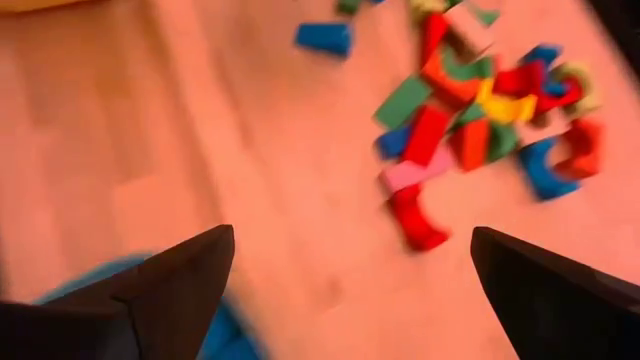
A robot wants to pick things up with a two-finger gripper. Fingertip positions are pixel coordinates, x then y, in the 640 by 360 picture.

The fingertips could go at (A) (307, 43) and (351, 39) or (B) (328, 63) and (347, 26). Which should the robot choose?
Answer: B

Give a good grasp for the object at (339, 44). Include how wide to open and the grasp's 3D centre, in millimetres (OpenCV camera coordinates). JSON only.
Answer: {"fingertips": [[325, 67], [337, 17]], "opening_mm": 70, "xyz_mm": [11, -157, 363]}

